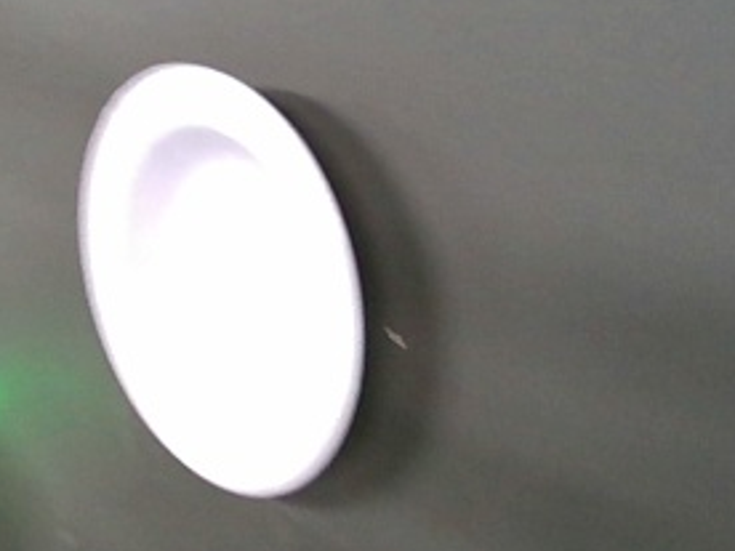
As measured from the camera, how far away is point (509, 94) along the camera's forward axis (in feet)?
1.327

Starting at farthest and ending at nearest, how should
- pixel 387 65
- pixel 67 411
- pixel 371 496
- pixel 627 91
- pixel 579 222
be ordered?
pixel 67 411 → pixel 371 496 → pixel 387 65 → pixel 579 222 → pixel 627 91

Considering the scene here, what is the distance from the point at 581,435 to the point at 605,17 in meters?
0.159

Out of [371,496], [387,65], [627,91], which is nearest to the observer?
[627,91]

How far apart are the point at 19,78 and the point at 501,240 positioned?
39.4 cm

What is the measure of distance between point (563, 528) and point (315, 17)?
246 millimetres

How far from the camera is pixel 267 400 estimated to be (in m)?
0.517

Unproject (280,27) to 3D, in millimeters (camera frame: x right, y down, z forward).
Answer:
(-41, -117, 484)

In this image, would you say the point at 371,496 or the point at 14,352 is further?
the point at 14,352

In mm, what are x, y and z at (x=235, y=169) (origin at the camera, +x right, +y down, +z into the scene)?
(-66, -53, 509)

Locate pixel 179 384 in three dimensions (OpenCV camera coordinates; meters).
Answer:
(-0.104, 0.060, 0.565)

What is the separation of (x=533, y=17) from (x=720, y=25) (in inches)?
2.78

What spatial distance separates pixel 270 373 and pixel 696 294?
0.224 m

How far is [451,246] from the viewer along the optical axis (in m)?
0.440

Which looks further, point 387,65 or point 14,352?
point 14,352

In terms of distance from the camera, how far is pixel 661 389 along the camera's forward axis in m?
0.385

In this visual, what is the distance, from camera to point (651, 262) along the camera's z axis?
1.239 ft

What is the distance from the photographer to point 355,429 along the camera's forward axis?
1.652 feet

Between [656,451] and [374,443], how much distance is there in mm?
147

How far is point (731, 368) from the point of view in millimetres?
365

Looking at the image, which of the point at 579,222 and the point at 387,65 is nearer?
the point at 579,222

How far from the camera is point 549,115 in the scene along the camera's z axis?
15.51 inches

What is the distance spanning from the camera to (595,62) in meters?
0.378
